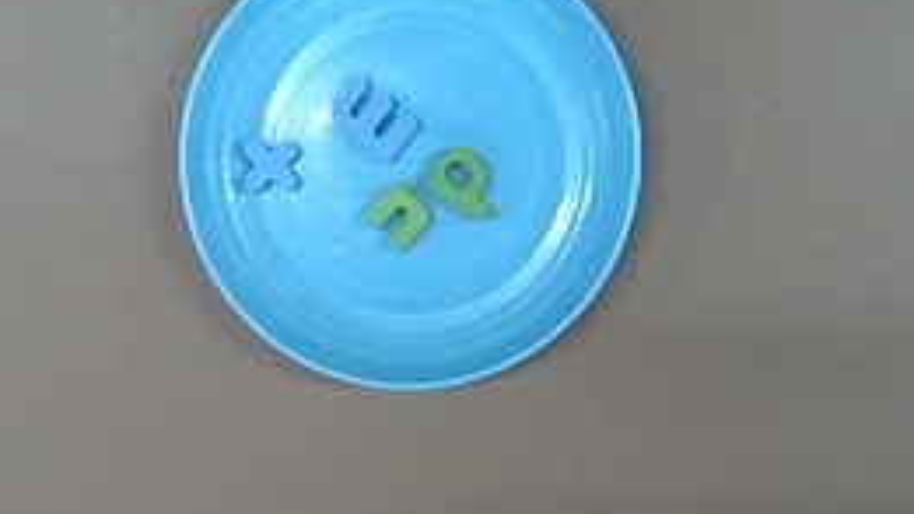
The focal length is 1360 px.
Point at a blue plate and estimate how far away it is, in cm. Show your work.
Pixel: (404, 316)
Opposite edges: (176, 157), (642, 157)
Size in the image = 642 - 176 = 466 px
Real size: about 20.2 cm
Depth = focal length * real size / size in the image = 1360 * 20.2 / 466 = 59.0 cm
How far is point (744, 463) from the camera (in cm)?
62.8
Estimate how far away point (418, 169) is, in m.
0.604
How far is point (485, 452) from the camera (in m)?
0.631
